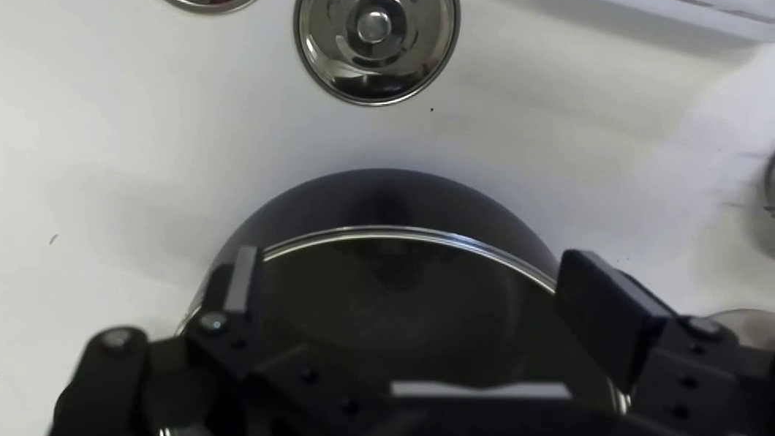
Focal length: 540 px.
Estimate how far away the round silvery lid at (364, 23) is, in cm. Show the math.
Real span ≈ 9.3 cm
Edges: (295, 23), (458, 23)
Apparent span = 458 − 295 = 163 px
Depth = focal length × real span / apparent span = 540 × 9.3 / 163 = 30.8 cm
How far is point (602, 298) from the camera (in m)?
0.138
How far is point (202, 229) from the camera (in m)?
0.386
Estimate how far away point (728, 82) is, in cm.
29.8
